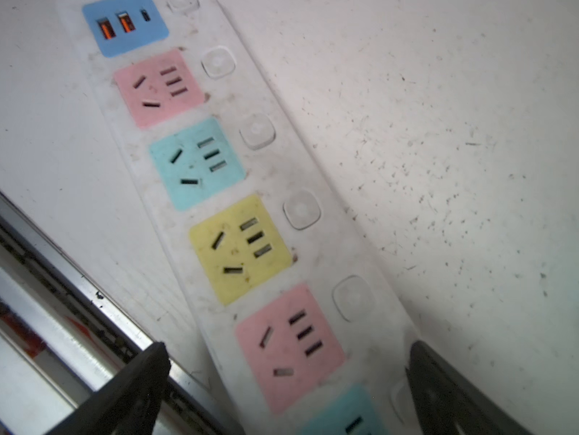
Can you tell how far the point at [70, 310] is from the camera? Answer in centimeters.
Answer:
12.4 cm
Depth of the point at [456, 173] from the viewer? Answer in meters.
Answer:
0.158 m
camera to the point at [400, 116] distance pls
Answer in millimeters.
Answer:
164 mm
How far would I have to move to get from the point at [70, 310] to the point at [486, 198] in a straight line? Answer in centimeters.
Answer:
24.7 cm
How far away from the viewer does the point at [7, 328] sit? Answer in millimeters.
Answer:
115 mm
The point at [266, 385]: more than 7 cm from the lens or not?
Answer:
yes
